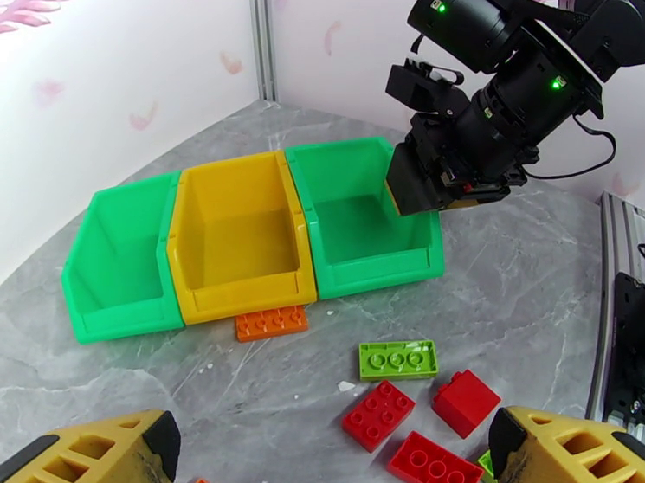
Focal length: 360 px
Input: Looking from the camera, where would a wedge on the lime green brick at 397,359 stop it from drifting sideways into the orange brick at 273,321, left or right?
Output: Left.
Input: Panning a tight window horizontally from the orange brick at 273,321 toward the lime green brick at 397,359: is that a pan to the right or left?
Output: Right.
